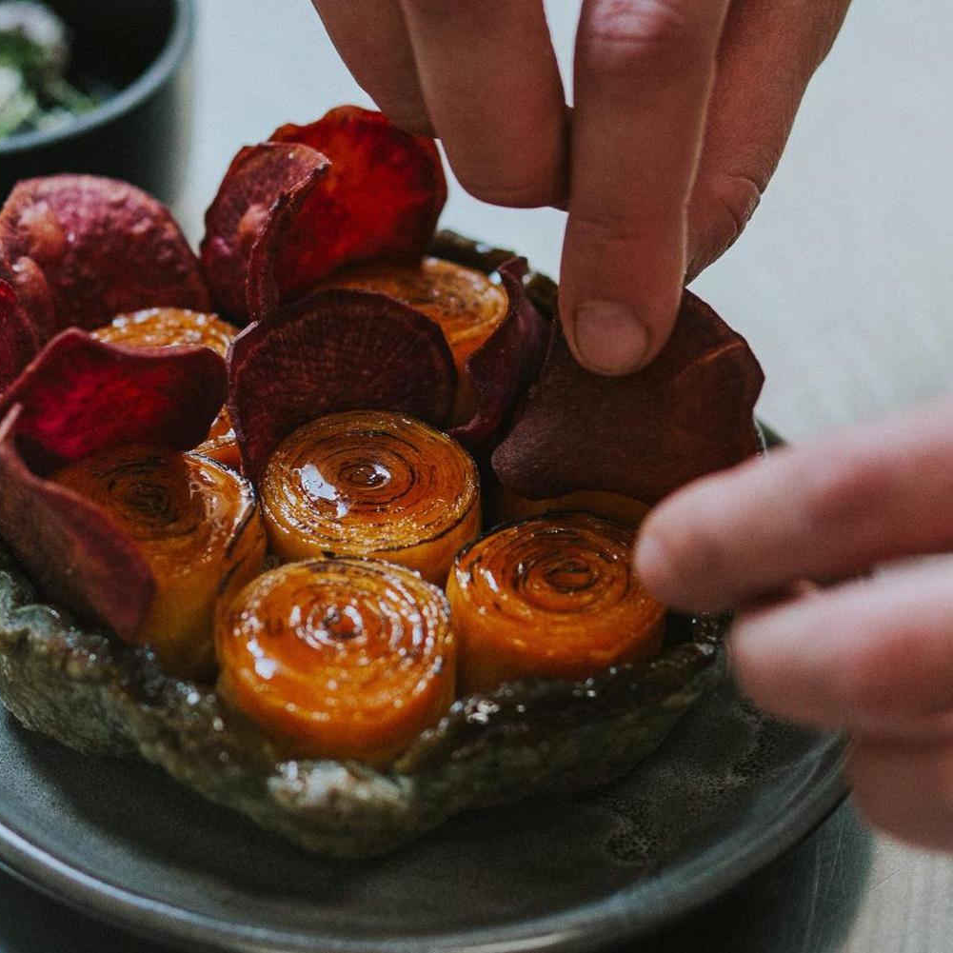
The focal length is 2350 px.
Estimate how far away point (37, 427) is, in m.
0.328
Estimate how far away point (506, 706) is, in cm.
30.7
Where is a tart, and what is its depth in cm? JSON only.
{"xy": [252, 560], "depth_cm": 32.9}
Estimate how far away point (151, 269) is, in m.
0.380
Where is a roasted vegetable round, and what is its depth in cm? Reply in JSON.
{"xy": [339, 656], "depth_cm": 30.9}
